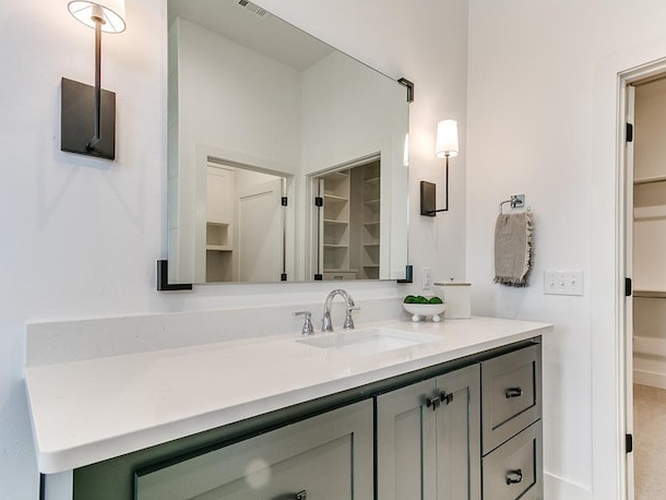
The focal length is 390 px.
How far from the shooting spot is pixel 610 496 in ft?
5.56

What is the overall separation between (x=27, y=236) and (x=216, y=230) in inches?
19.2

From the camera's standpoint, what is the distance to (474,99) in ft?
7.43

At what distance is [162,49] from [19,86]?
39 centimetres

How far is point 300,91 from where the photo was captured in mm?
1541

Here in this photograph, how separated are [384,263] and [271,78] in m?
0.93

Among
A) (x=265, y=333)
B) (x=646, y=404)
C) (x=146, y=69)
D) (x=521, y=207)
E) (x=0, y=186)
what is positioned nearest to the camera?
(x=0, y=186)

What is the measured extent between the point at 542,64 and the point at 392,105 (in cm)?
83

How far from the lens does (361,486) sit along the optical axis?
3.03 feet

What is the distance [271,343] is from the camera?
1.27 metres

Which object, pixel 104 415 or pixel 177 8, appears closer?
pixel 104 415

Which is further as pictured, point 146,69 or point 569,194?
point 569,194

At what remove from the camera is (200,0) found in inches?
49.3

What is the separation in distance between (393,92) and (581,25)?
3.08ft

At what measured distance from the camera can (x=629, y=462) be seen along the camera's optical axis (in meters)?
1.71

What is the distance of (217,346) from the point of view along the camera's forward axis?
3.97 ft

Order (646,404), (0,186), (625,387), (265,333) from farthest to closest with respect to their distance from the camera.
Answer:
(646,404) → (625,387) → (265,333) → (0,186)

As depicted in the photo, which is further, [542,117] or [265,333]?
[542,117]

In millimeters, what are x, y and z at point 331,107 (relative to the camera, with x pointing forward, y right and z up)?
(1660, -7, 608)

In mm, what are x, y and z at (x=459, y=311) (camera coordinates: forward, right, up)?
(1876, 607, -297)

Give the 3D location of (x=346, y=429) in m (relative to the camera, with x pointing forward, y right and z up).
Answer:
(0.89, 0.03, -0.41)

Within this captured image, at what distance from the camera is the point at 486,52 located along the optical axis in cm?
222

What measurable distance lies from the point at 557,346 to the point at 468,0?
6.62 ft
